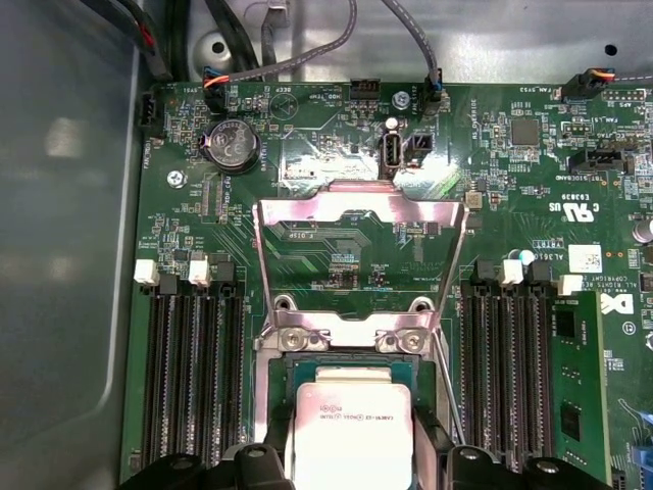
Estimate the camera's range to the motherboard at [307, 153]. I need it in cm.
16.9

How far is the coin battery at [230, 143] to the motherboard at [307, 153] (cm)?
3.2

what depth is the coin battery at [230, 143] at
I need it in cm.
16.4

Estimate, in the real 3D scene, the distance from pixel [69, 369] to pixel [606, 151]. I need it in cm.
21.0

Report the depth value at pixel [98, 214]. I need it in cm.
14.6

I'm trying to tell which is farther from the camera, pixel [186, 148] or pixel [277, 433].
pixel [186, 148]

the depth at pixel [606, 151] (cm)?
15.5

In this image, is pixel [69, 369] over 7 centimeters away from the camera? Reply YES or NO.
YES.

